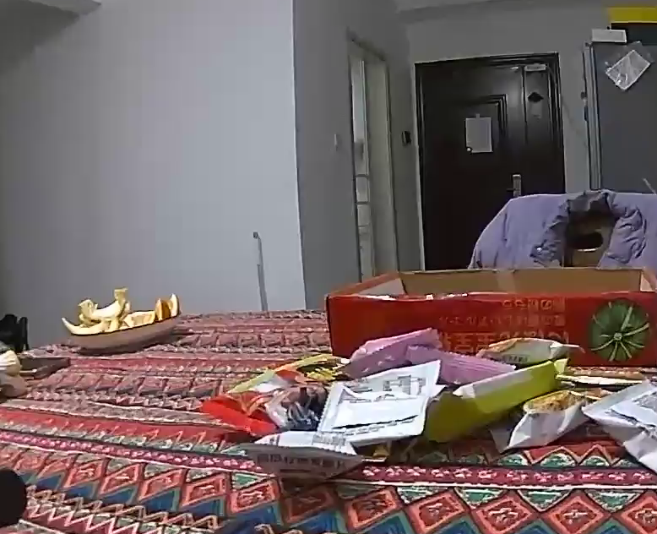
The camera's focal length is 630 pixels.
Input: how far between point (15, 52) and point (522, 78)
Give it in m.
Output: 3.86
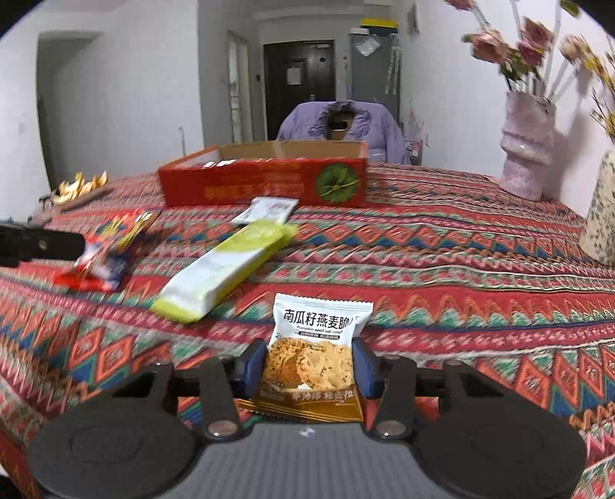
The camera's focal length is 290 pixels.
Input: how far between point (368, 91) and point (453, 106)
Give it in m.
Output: 1.72
